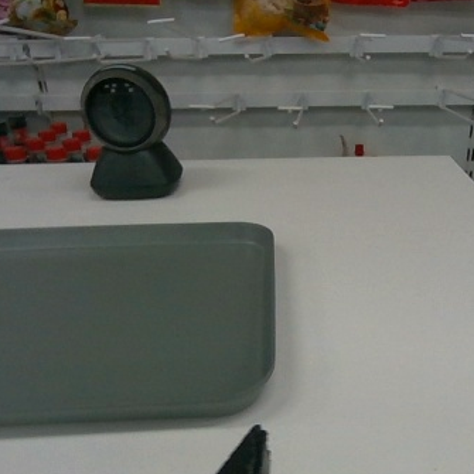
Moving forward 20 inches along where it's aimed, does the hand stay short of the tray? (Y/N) N
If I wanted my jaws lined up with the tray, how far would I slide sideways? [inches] Close to 5.0 inches to the left.
